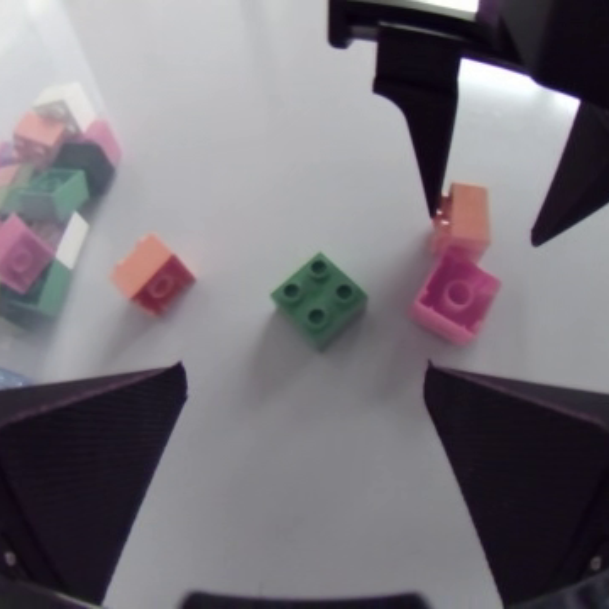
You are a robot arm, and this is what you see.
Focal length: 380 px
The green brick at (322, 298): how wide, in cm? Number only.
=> 3.2
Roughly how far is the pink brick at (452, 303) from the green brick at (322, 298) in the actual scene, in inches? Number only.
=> 2.3
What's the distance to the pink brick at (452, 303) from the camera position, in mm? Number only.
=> 158
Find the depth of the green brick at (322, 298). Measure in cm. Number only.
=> 16.6
